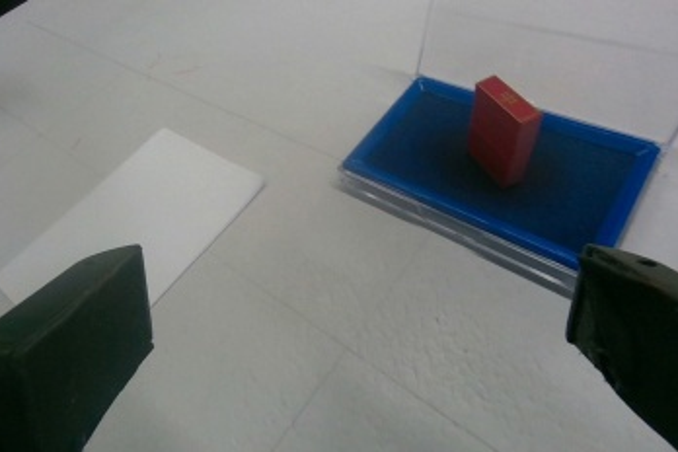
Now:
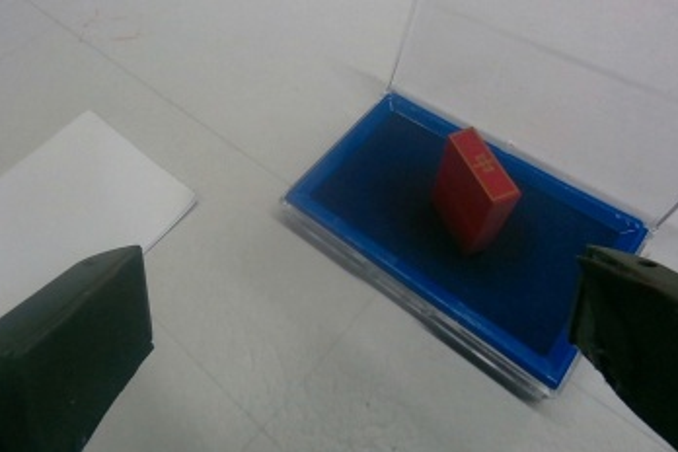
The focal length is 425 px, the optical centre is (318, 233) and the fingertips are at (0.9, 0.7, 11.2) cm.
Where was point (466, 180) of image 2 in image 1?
[494, 115]
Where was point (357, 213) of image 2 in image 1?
[405, 168]
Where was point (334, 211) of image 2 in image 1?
[384, 169]
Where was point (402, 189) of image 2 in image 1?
[441, 147]
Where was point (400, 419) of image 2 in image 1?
[467, 327]
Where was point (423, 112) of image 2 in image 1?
[450, 88]
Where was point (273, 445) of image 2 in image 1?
[359, 359]
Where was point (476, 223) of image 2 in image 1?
[508, 150]
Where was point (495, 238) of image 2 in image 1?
[527, 169]
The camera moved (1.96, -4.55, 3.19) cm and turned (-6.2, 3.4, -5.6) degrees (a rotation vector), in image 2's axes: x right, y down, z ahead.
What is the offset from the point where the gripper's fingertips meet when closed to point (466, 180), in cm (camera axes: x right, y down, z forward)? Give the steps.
Match in image 1: (494, 115)
Lens distortion: small
Corrected for the turn = (494, 115) rotated by (6.2, -3.4, 5.6) degrees = (484, 84)
Shift in y = 84 − 180 = -96 px
Pixels from centre = 84 − 233 = -149 px
Depth = (focal length × move down − pixels from centre × move ahead) ÷ shift = (425 × (-4.55) − (-149) × 3.19) ÷ (-96) = (-1933.75 − (-475.31)) ÷ (-96) = -1458.44 ÷ (-96) = 15.2 cm
Right of the camera = (x − centre x) × depth ÷ focal length = (466 − 318) × 15.2 ÷ 425 = 5.3 cm
Down from the camera = (y − centre y) × depth ÷ focal length = (180 − 233) × 15.2 ÷ 425 = -1.9 cm
Offset = (right, down, depth) − fingertips = (5.3, -1.9, 15.2) − (0.9, 0.7, 11.2) = (4.4, -2.6, 4.0) cm
Would the fingertips close on that exact spot? no
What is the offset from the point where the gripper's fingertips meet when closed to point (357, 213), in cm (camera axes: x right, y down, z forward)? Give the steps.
Match in image 1: (405, 168)
Lens distortion: small
Corrected for the turn = (405, 168) rotated by (6.2, -3.4, 5.6) degrees = (389, 129)
Shift in y = 129 − 213 = -84 px
Pixels from centre = 129 − 233 = -104 px
Depth = (focal length × move down − pixels from centre × move ahead) ÷ shift = (425 × (-4.55) − (-104) × 3.19) ÷ (-84) = (-1933.75 − (-331.76)) ÷ (-84) = -1601.99 ÷ (-84) = 19.1 cm
Right of the camera = (x − centre x) × depth ÷ focal length = (357 − 318) × 19.1 ÷ 425 = 1.8 cm
Down from the camera = (y − centre y) × depth ÷ focal length = (213 − 233) × 19.1 ÷ 425 = -0.9 cm
Offset = (right, down, depth) − fingertips = (1.8, -0.9, 19.1) − (0.9, 0.7, 11.2) = (0.9, -1.6, 7.9) cm
Would the fingertips close on that exact spot? no
